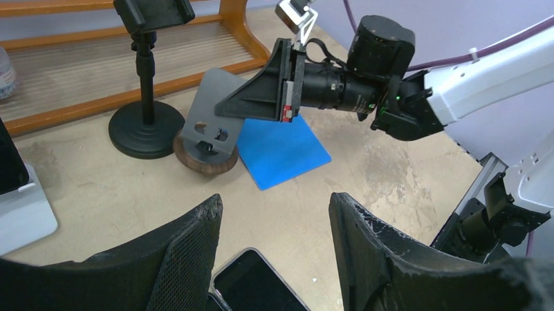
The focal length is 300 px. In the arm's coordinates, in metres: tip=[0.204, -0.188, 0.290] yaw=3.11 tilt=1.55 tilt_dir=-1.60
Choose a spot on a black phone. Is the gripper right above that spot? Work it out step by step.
Black phone: pixel (13, 170)
Spot straight below the gripper: below the image
Gap right in the image ≈ -0.243 m
Gap up in the image ≈ 0.108 m
Image right, in the arm's axes = (cos(yaw), sin(yaw)) = (cos(3.11), sin(3.11)) = (-1.000, 0.032)
Image up, in the arm's axes = (-sin(yaw), cos(yaw)) = (-0.032, -1.000)
Move = gap right · image right + gap up · image up = -0.243 · (-1.000, 0.032) + 0.108 · (-0.032, -1.000) = (0.240, -0.116) m
Target = tip + move = (0.204, -0.188) + (0.240, -0.116) = (0.444, -0.304) m
Distance to move = √(0.240² + (-0.116)²) = 0.267 m
Lined up (within 0.02 m)? 0.267 ≥ 0.02, so no
